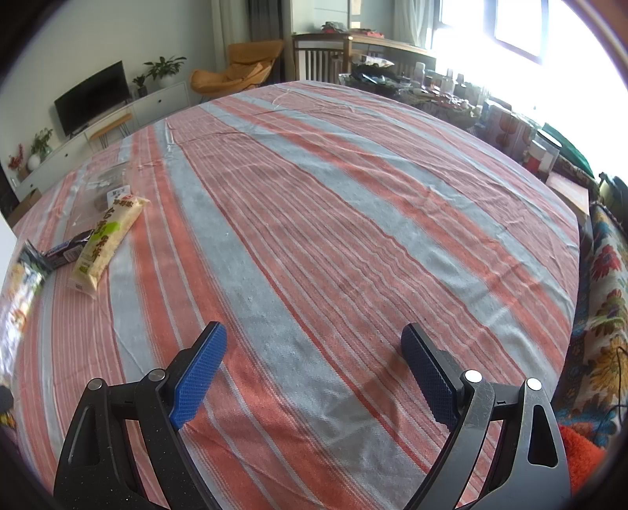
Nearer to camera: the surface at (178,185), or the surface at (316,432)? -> the surface at (316,432)
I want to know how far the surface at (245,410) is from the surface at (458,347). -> approximately 4.4 inches
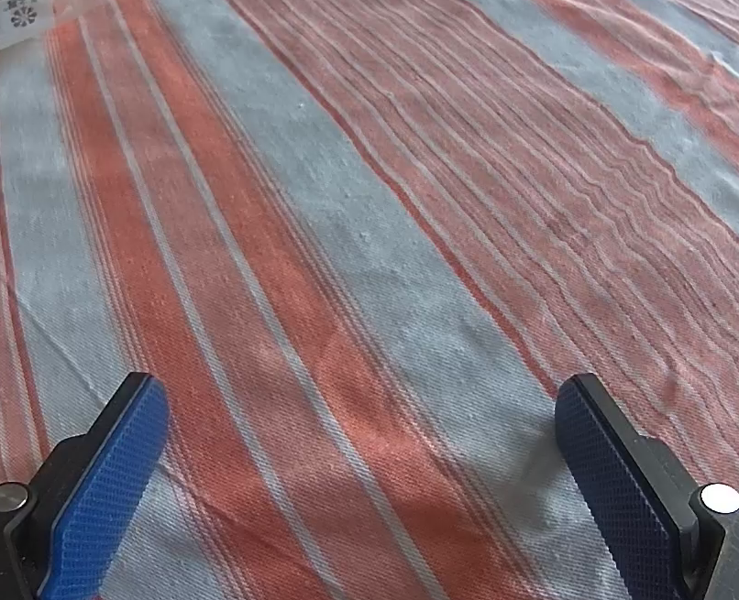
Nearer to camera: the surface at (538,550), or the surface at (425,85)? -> the surface at (538,550)
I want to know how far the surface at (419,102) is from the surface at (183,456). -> approximately 5.0 inches
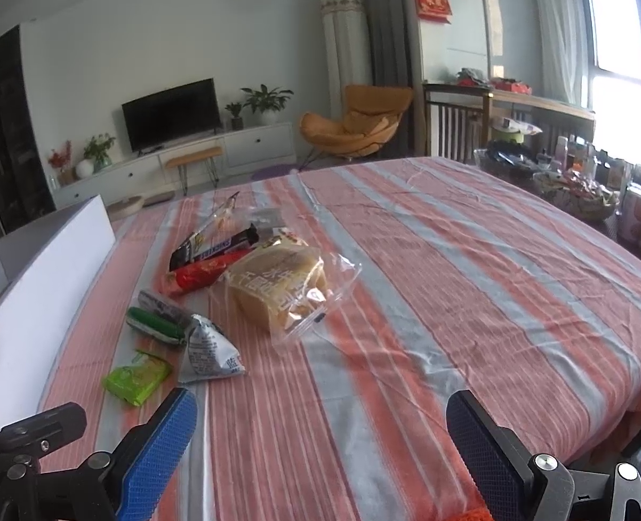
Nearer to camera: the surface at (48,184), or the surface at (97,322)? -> the surface at (97,322)
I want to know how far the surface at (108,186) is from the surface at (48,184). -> approximately 26.6 inches
